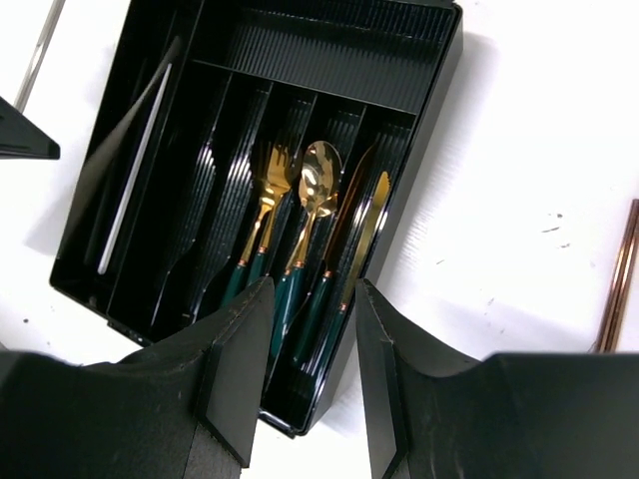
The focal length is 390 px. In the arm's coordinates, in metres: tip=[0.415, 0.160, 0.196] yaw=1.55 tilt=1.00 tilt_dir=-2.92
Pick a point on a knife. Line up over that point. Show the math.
Knife: pixel (333, 251)
Where the gripper would land: (397, 278)
Offset right in the picture ≈ -0.050 m
Offset up in the picture ≈ 0.021 m
Picture right, in the arm's axes = (cos(yaw), sin(yaw)) = (cos(1.55), sin(1.55)) = (0.021, 1.000)
Picture up, in the arm's axes = (-sin(yaw), cos(yaw)) = (-1.000, 0.021)
Move = offset right × picture right + offset up × picture up = -0.050 × (0.021, 1.000) + 0.021 × (-1.000, 0.021) = (-0.022, -0.050) m
Goal = tip + move = (0.415, 0.160) + (-0.022, -0.050) = (0.393, 0.110) m
Distance to move = √((-0.022)² + (-0.050)²) = 0.055 m
Already lined up (within 0.02 m)? 0.055 ≥ 0.02, so no
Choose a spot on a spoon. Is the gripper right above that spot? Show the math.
Spoon: pixel (322, 164)
Where the gripper would land: (397, 278)
Offset right in the picture ≈ -0.048 m
Offset up in the picture ≈ 0.085 m
Picture right, in the arm's axes = (cos(yaw), sin(yaw)) = (cos(1.55), sin(1.55)) = (0.021, 1.000)
Picture up, in the arm's axes = (-sin(yaw), cos(yaw)) = (-1.000, 0.021)
Move = offset right × picture right + offset up × picture up = -0.048 × (0.021, 1.000) + 0.085 × (-1.000, 0.021) = (-0.086, -0.046) m
Goal = tip + move = (0.415, 0.160) + (-0.086, -0.046) = (0.329, 0.114) m
Distance to move = √((-0.086)² + (-0.046)²) = 0.098 m
Lined up (within 0.02 m)? 0.098 ≥ 0.02, so no
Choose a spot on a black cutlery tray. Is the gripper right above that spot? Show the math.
Black cutlery tray: pixel (351, 74)
Where the gripper would land: (397, 278)
Offset right in the picture ≈ -0.036 m
Offset up in the picture ≈ 0.171 m
Picture right, in the arm's axes = (cos(yaw), sin(yaw)) = (cos(1.55), sin(1.55)) = (0.021, 1.000)
Picture up, in the arm's axes = (-sin(yaw), cos(yaw)) = (-1.000, 0.021)
Move = offset right × picture right + offset up × picture up = -0.036 × (0.021, 1.000) + 0.171 × (-1.000, 0.021) = (-0.172, -0.032) m
Goal = tip + move = (0.415, 0.160) + (-0.172, -0.032) = (0.243, 0.128) m
Distance to move = √((-0.172)² + (-0.032)²) = 0.175 m
Lined up (within 0.02 m)? 0.175 ≥ 0.02, so no
